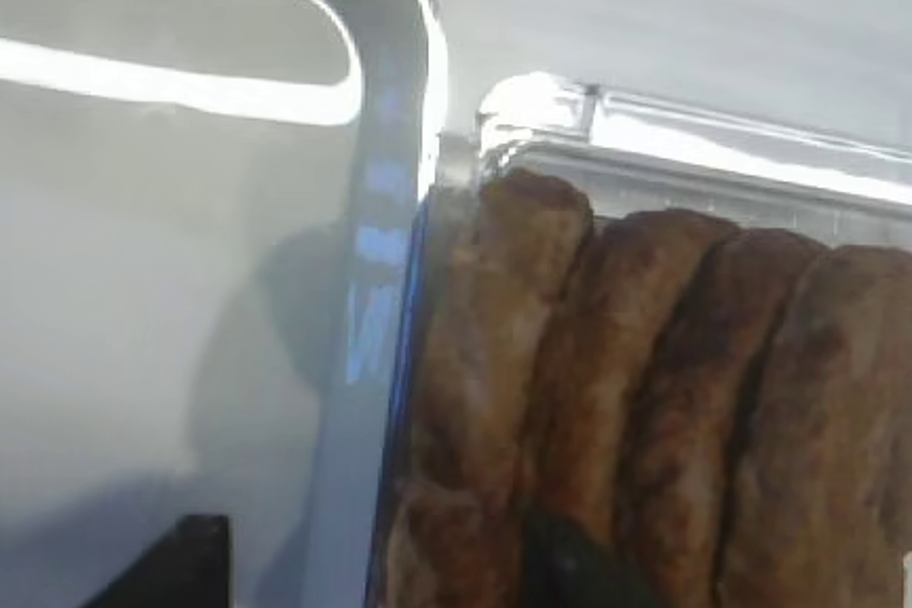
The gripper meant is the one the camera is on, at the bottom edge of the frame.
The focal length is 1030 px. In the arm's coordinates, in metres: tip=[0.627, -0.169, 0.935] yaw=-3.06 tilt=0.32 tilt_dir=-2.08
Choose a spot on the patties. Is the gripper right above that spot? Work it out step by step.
Patties: pixel (695, 454)
Spot straight below the gripper: (294, 447)
Error right in the image: about 0.064 m
Error up in the image: about 0.007 m
Image right, in the arm's axes = (cos(yaw), sin(yaw)) = (cos(-3.06), sin(-3.06)) = (-0.997, -0.082)
Image up, in the arm's axes = (-sin(yaw), cos(yaw)) = (0.082, -0.997)
Move = error right * image right + error up * image up = 0.064 * (-0.997, -0.082) + 0.007 * (0.082, -0.997) = (-0.063, -0.012) m
Goal = tip + move = (0.627, -0.169) + (-0.063, -0.012) = (0.564, -0.181) m
Distance to move = sqrt((-0.063)^2 + (-0.012)^2) = 0.064 m
Lined up (within 0.02 m)? 0.064 >= 0.02, so no
